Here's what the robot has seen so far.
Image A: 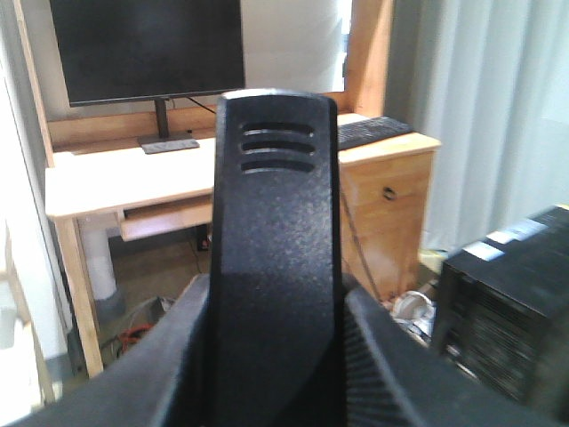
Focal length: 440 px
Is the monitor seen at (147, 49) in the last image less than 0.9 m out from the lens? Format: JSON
{"estimate": false}
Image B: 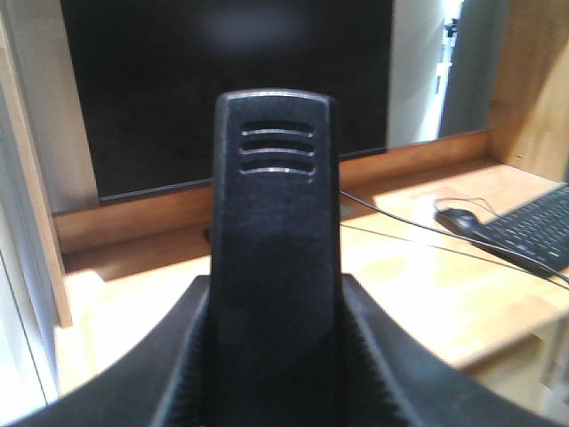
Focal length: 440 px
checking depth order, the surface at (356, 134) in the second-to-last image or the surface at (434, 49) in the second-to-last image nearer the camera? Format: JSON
{"estimate": "surface at (356, 134) in the second-to-last image"}
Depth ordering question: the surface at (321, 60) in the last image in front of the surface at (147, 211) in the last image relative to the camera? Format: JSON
{"estimate": true}
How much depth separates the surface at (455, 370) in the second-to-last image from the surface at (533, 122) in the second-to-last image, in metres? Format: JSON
{"estimate_m": 1.44}
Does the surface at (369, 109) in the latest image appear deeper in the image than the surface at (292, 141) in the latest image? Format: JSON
{"estimate": true}
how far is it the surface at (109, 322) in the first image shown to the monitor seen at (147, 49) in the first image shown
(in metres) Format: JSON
{"estimate_m": 1.04}
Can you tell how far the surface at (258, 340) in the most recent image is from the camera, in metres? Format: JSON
{"estimate_m": 0.11}
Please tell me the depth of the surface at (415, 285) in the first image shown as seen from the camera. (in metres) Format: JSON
{"estimate_m": 1.67}
